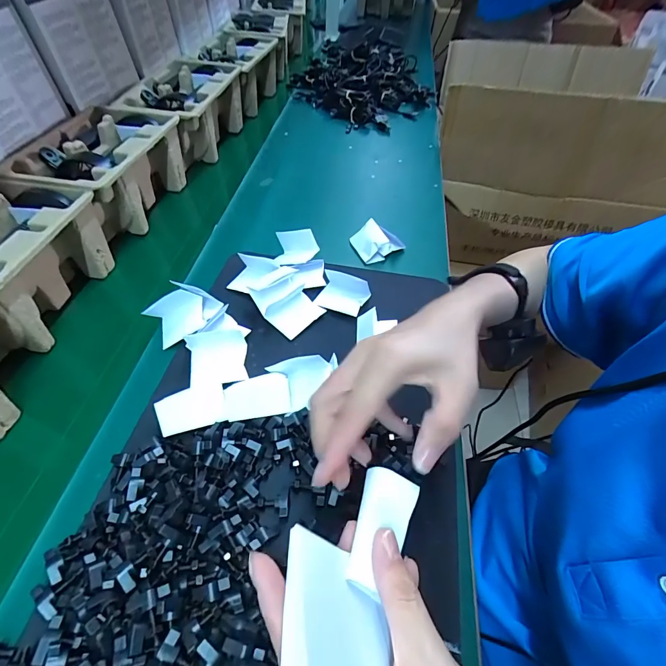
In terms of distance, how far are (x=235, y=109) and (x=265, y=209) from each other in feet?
0.930

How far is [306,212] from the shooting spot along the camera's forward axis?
0.640 m

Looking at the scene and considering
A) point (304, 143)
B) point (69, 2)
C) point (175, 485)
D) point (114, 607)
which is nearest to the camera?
point (114, 607)

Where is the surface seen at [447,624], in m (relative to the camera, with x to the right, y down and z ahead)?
(0.084, 0.213, 0.275)

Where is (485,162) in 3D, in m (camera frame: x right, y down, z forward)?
(0.298, -0.334, 0.736)

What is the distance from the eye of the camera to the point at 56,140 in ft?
1.709

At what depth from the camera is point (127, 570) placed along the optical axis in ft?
0.846

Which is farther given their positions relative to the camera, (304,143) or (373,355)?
(304,143)

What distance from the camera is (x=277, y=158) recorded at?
0.695 m

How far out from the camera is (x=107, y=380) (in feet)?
1.635

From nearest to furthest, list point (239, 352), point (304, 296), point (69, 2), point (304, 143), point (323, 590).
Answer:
1. point (323, 590)
2. point (239, 352)
3. point (304, 296)
4. point (69, 2)
5. point (304, 143)

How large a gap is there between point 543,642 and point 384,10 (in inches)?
65.29

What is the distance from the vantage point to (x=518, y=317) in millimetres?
334

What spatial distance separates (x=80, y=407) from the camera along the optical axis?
0.454m

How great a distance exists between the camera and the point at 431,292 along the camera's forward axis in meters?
0.591

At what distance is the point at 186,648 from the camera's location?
0.230 meters

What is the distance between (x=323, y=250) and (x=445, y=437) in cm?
37.2

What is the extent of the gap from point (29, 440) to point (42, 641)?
0.220 metres

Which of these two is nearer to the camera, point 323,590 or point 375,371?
point 323,590

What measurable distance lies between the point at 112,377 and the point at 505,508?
507 millimetres

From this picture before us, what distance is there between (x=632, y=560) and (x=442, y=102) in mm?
1100

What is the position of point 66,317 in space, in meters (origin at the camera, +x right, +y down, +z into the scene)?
(-0.334, -0.019, 0.469)

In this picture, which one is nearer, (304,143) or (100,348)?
(100,348)
